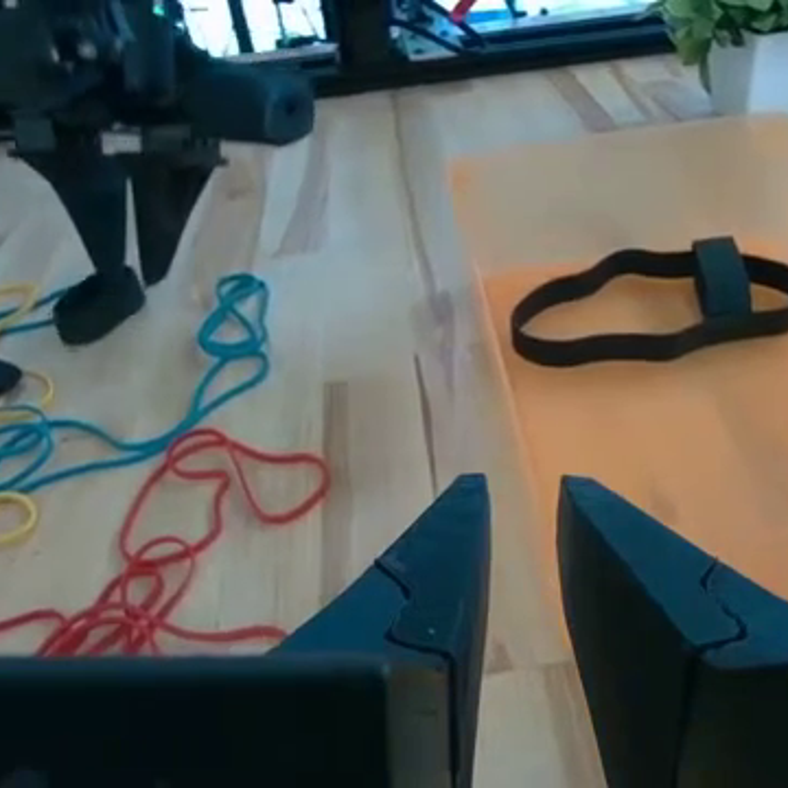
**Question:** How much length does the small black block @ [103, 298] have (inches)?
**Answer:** 2.0 inches

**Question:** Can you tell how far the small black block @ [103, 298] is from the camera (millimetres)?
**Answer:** 381 millimetres

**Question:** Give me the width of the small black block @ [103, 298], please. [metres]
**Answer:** 0.029 metres

